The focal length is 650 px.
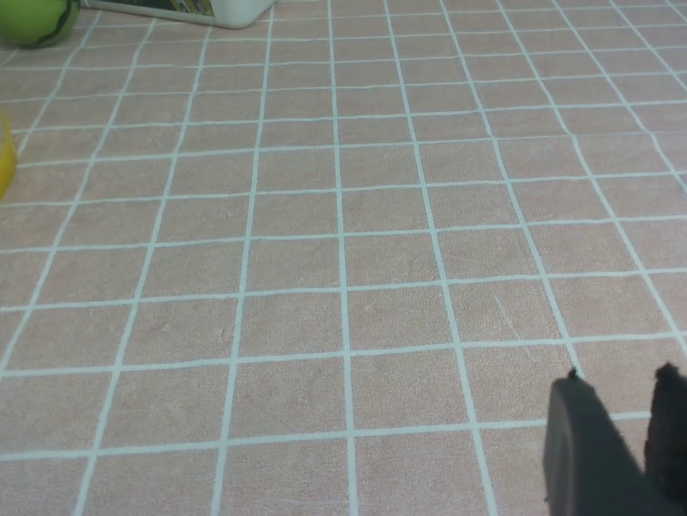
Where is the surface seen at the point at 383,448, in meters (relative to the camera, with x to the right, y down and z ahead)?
(0.015, 0.072, 0.244)

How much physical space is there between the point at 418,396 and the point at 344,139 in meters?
0.197

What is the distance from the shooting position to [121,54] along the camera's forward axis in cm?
50.3

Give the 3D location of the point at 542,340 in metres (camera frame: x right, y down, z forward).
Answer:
(0.087, 0.036, 0.280)

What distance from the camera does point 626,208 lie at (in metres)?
0.344

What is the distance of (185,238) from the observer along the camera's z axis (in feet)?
1.117

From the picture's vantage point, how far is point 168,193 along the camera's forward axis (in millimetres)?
370

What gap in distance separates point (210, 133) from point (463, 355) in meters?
0.229

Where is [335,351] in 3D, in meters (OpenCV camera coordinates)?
(-0.003, 0.040, 0.280)

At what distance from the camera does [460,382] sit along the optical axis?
0.265m

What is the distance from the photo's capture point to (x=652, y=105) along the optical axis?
422mm

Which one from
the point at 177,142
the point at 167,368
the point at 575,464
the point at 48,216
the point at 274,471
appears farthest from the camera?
the point at 177,142

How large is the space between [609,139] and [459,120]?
93mm

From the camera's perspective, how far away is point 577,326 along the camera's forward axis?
285mm

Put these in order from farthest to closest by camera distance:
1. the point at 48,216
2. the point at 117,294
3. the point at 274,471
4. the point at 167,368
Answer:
1. the point at 48,216
2. the point at 117,294
3. the point at 167,368
4. the point at 274,471

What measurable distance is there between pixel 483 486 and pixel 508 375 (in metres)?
0.052

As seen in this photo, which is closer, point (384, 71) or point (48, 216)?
point (48, 216)

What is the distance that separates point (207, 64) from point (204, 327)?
0.860ft

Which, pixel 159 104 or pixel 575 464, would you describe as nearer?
pixel 575 464

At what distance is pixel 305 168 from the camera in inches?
15.11

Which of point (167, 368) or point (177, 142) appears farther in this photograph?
point (177, 142)

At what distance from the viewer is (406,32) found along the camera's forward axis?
1.698 feet

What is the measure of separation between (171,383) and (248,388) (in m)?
0.033
